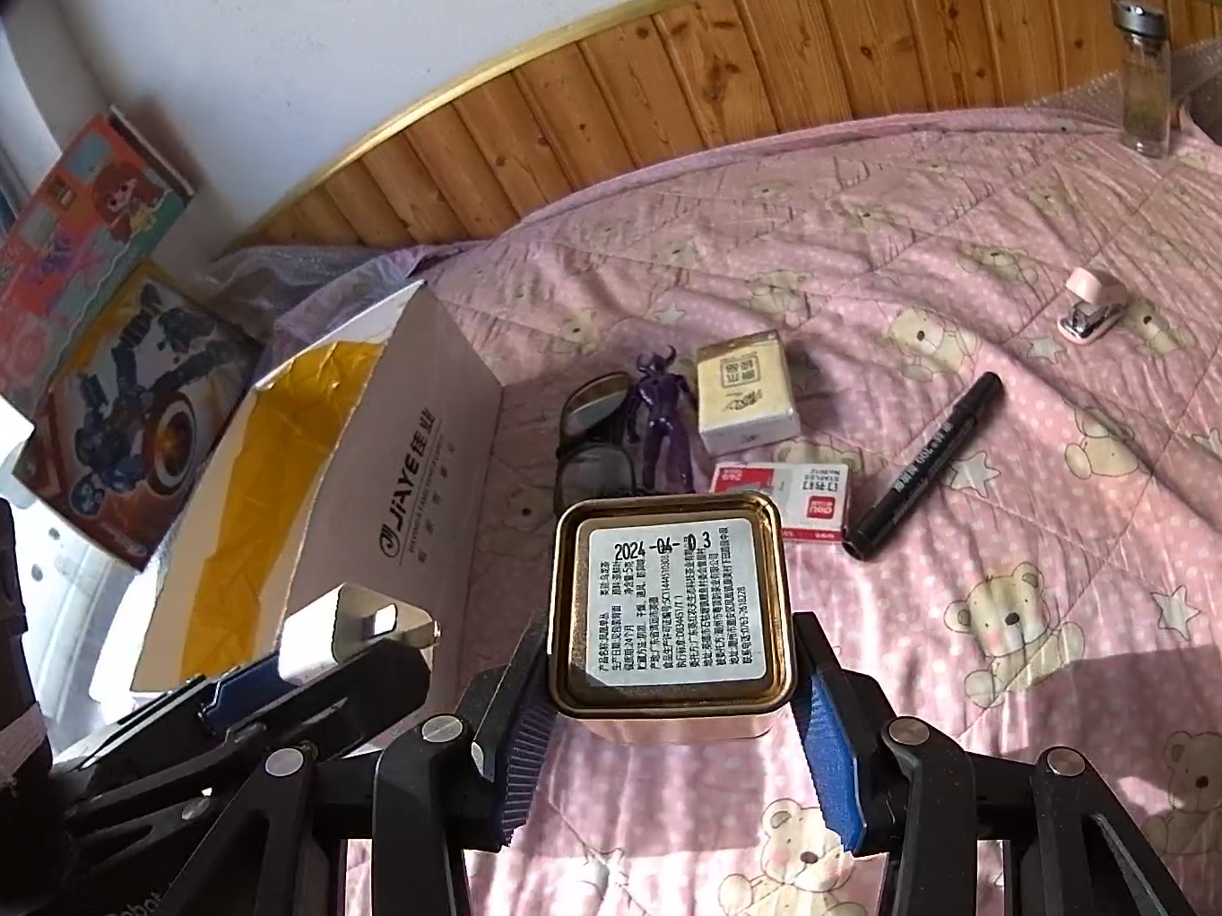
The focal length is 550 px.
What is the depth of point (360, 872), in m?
0.22
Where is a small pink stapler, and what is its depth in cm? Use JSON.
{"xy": [1095, 319], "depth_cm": 26.2}
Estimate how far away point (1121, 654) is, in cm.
16.9
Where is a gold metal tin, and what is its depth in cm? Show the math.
Position in the image: (671, 610)
Edges: (549, 609), (789, 607)
Size in the image = √((789 - 549)² + (609 - 607)²) = 240 px
Actual size ≈ 4.7 cm
Distance = focal length · actual size / size in the image = 550 · 4.7 / 240 = 10.8 cm
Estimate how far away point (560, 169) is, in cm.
62.0
